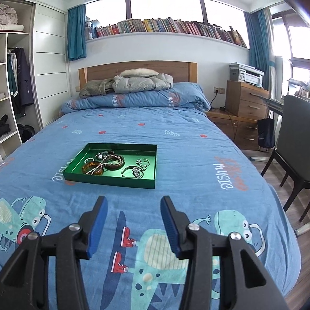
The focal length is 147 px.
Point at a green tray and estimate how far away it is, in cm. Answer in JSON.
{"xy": [110, 181], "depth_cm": 42.2}
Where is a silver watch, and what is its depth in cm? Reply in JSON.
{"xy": [134, 172], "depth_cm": 46.9}
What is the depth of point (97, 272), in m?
0.218
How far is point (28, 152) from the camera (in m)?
0.687
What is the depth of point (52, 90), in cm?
149.6
